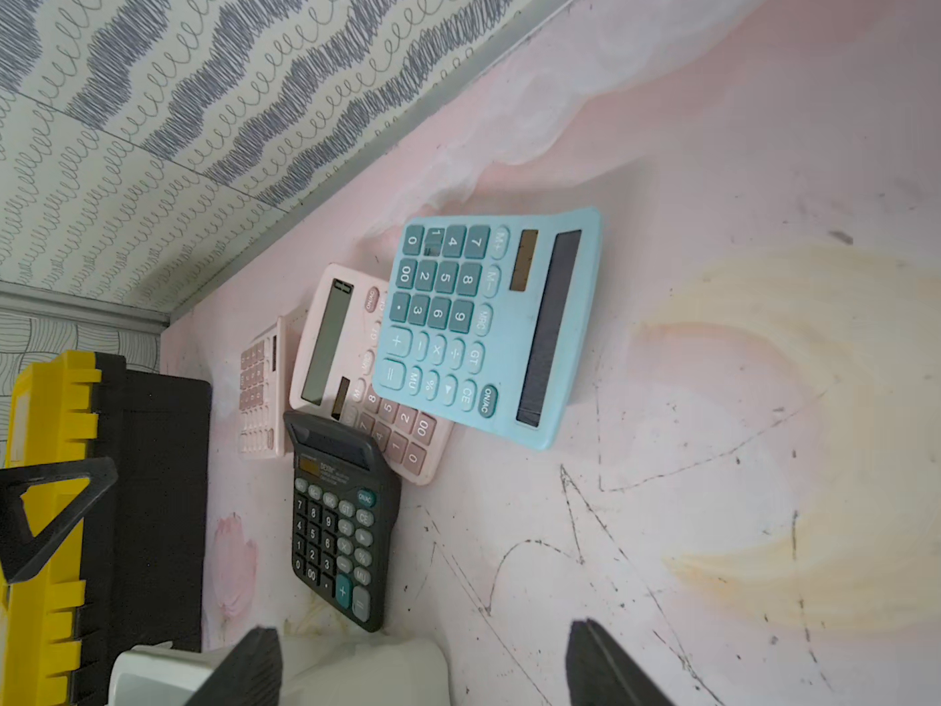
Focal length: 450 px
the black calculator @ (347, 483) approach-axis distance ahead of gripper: 0.22 meters
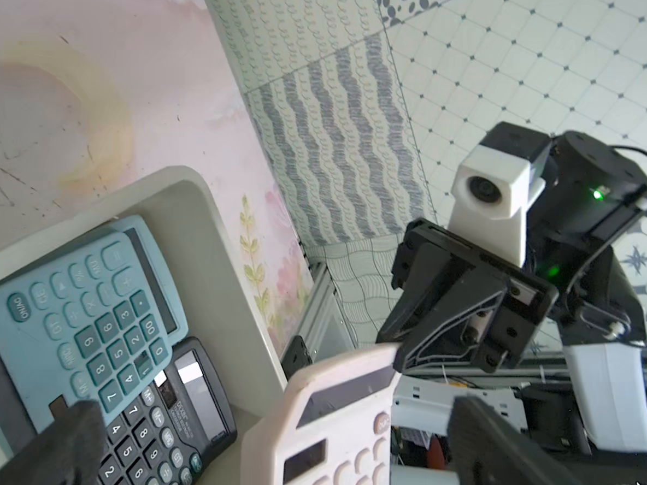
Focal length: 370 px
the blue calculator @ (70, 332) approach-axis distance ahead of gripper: 0.13 meters
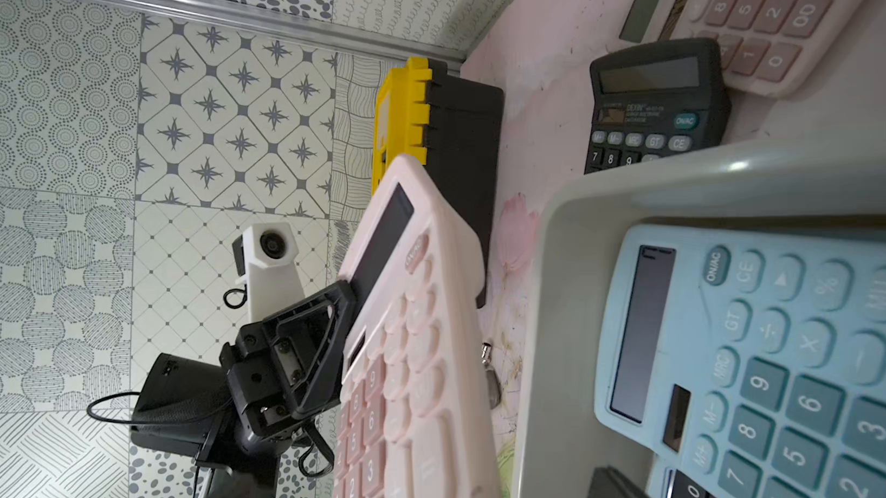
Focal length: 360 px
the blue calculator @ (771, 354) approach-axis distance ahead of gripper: 0.07 meters
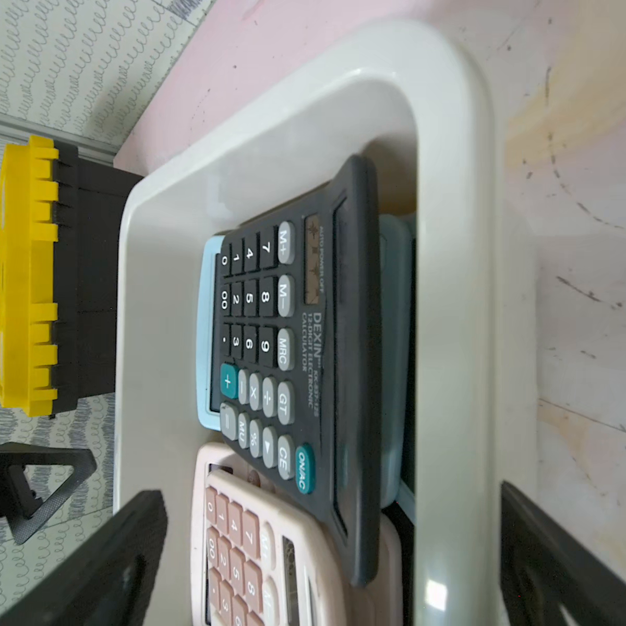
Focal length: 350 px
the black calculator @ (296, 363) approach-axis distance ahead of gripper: 0.04 meters
